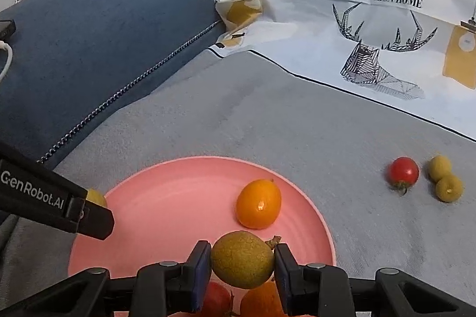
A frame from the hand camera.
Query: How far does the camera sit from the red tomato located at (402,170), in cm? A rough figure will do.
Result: 29 cm.
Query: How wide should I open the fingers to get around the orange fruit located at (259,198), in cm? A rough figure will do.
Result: 4 cm.
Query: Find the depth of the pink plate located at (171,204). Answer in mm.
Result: 280 mm.
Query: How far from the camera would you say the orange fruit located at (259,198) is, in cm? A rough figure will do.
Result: 26 cm.
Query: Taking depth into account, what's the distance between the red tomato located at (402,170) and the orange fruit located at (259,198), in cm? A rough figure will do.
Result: 15 cm.
